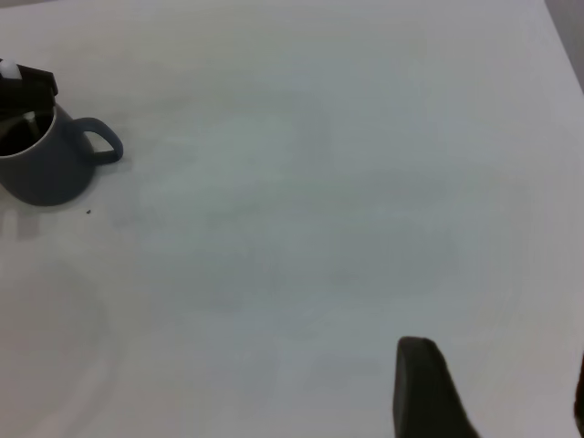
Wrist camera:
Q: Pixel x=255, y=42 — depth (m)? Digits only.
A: 0.653
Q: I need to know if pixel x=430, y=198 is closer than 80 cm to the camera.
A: yes
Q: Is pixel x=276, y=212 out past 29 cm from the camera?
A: yes
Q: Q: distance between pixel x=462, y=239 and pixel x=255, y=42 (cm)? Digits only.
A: 33.2
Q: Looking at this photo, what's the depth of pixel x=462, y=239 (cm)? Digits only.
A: 51.5
